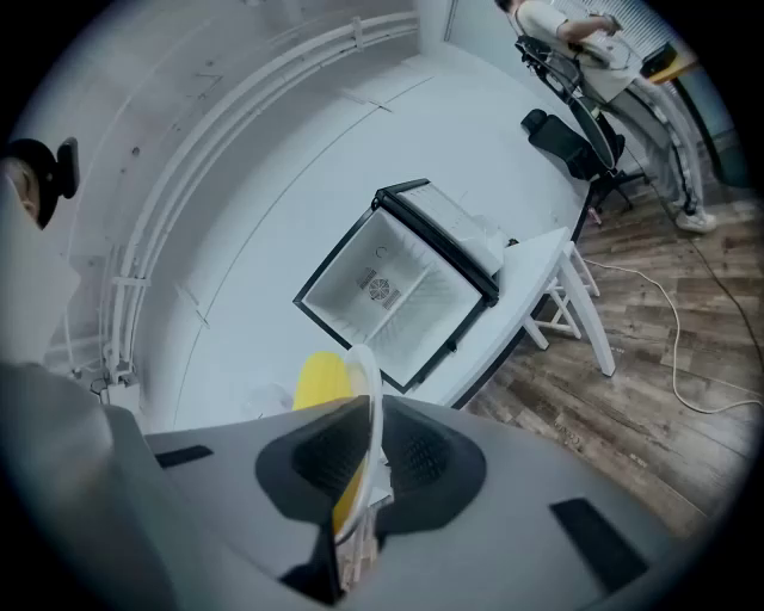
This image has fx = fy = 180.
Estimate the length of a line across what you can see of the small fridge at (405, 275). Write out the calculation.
Real span ≈ 46.6 cm
Edges: (350, 230), (468, 327)
Span in pixels = √((468 − 350)² + (327 − 230)²) = 153 px
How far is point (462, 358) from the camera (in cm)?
45.8
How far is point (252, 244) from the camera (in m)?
1.229
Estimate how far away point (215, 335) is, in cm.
126.3
